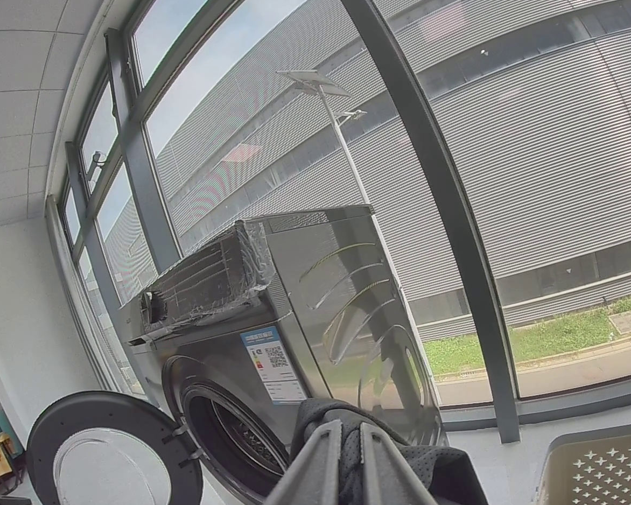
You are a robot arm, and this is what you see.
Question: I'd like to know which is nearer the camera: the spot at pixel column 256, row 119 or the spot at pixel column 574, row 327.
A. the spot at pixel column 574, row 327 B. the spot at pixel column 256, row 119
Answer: A. the spot at pixel column 574, row 327

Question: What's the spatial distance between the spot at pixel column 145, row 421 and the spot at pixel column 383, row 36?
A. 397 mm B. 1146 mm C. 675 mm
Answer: B. 1146 mm

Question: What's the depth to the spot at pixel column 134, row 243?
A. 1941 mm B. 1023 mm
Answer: A. 1941 mm

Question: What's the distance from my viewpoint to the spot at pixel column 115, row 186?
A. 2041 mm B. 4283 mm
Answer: A. 2041 mm

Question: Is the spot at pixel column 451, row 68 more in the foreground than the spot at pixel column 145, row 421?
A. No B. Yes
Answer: A. No

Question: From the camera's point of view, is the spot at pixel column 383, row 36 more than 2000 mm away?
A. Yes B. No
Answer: B. No

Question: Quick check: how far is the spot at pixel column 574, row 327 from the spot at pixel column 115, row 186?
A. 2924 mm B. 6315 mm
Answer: A. 2924 mm

